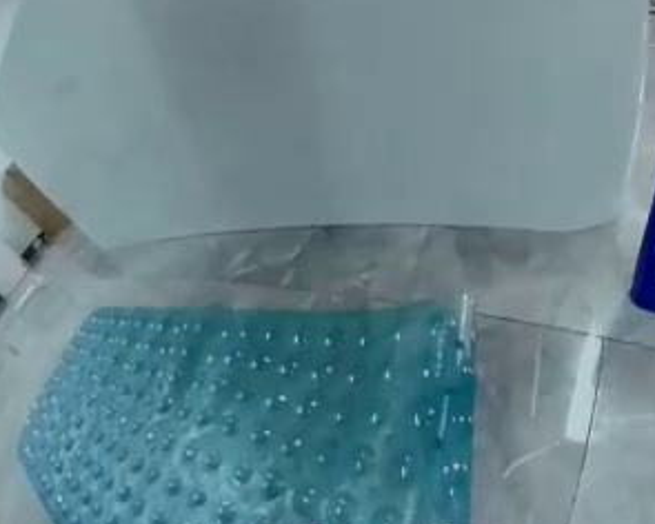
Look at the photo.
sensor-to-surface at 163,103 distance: 48.4 cm
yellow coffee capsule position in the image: Yellow coffee capsule not visible
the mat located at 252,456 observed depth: 27.4 cm
